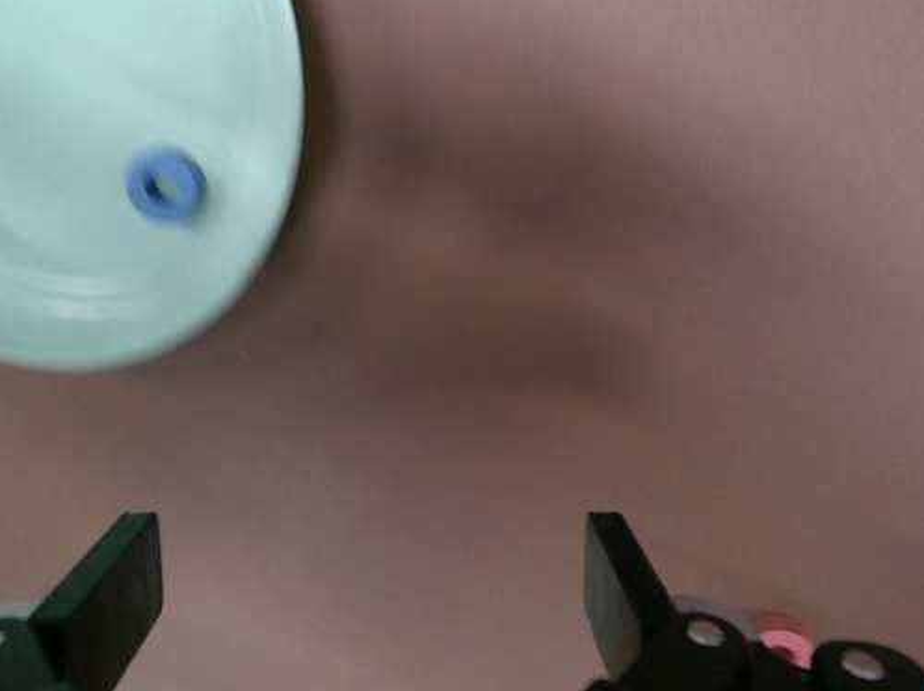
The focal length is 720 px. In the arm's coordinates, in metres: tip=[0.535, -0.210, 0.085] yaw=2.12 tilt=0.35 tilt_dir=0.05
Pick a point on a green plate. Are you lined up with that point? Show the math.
Green plate: at (45, 285)
Going straight down, the gripper lands at: (435, 334)
Gap right in the image ≈ -0.136 m
Gap up in the image ≈ 0.017 m
Image right, in the arm's axes = (cos(yaw), sin(yaw)) = (cos(2.12), sin(2.12)) = (-0.522, 0.853)
Image up, in the arm's axes = (-sin(yaw), cos(yaw)) = (-0.853, -0.522)
Move = gap right * image right + gap up * image up = -0.136 * (-0.522, 0.853) + 0.017 * (-0.853, -0.522) = (0.056, -0.125) m
Goal = tip + move = (0.535, -0.210) + (0.056, -0.125) = (0.591, -0.335) m
Length of the move = sqrt(0.056^2 + (-0.125)^2) = 0.137 m
Lined up (within 0.02 m)? 0.137 >= 0.02, so no
